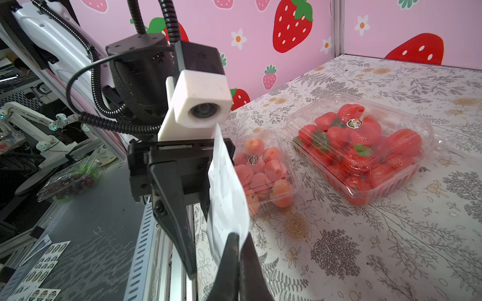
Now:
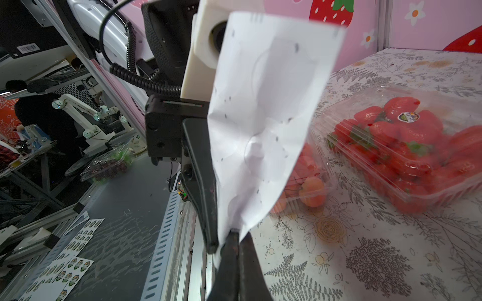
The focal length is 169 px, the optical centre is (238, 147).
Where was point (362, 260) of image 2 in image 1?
[323, 250]
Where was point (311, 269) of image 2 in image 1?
[282, 264]
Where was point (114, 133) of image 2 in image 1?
[75, 143]
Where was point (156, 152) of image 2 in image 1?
moved
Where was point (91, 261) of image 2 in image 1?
[57, 290]
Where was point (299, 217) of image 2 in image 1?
[271, 218]
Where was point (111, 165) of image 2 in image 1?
[74, 180]
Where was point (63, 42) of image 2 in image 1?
[4, 46]
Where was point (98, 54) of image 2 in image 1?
[52, 65]
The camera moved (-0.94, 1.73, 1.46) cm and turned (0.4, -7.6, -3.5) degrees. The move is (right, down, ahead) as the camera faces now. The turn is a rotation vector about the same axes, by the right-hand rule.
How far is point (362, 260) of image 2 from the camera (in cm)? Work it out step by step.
Same point in image 1: (323, 250)
Lens distortion: small, but non-square pixels can throw off triangulation
Depth by eye: about 20.9 cm
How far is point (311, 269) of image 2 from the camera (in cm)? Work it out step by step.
Same point in image 1: (282, 264)
Lens distortion: small, but non-square pixels can throw off triangulation
Depth by eye: about 22.3 cm
